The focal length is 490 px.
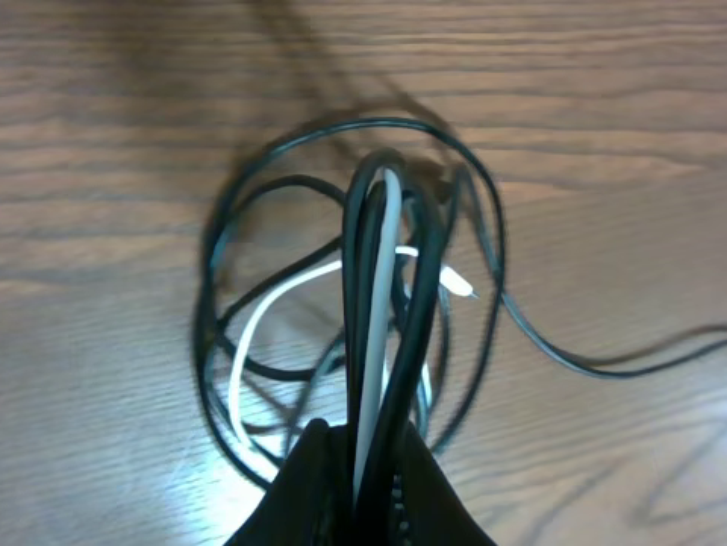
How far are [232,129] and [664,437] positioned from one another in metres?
0.337

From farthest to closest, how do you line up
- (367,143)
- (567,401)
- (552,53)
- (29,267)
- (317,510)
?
(567,401), (552,53), (367,143), (29,267), (317,510)

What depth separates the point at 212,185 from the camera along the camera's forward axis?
0.228 meters

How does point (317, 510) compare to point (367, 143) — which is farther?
point (367, 143)

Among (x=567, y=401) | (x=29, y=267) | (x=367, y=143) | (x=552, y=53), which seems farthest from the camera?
(x=567, y=401)

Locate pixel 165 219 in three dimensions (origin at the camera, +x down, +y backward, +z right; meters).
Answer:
(-0.024, -0.223, -0.090)

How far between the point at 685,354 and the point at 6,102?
40.6 centimetres

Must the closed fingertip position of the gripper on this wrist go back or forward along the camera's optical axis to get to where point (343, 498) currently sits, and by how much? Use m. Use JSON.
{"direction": "back", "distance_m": 0.017}

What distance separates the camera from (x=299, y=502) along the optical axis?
6.4 centimetres

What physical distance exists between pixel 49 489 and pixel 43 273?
0.099 meters

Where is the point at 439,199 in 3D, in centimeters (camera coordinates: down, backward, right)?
(-3.9, -26.2, 4.1)

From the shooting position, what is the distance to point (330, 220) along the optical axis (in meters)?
0.247

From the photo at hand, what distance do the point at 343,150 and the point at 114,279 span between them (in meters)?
0.122

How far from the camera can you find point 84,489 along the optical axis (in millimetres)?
226

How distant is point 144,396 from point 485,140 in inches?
8.50

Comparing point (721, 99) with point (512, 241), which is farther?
point (721, 99)

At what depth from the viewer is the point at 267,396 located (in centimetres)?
24.7

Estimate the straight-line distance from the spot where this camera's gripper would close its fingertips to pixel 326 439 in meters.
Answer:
0.013

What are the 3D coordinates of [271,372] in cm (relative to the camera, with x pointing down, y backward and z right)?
(5.0, -24.6, -4.6)

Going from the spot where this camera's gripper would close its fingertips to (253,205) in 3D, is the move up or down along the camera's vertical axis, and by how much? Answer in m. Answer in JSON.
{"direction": "up", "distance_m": 0.066}

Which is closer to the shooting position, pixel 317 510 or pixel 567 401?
pixel 317 510

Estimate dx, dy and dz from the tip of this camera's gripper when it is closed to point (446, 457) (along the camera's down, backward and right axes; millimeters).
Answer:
(72, -187, 49)

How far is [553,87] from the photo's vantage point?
0.276 metres

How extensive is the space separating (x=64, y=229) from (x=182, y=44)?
96 millimetres

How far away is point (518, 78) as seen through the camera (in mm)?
269

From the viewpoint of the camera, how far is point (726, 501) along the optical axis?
1.178ft

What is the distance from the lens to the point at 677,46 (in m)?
0.299
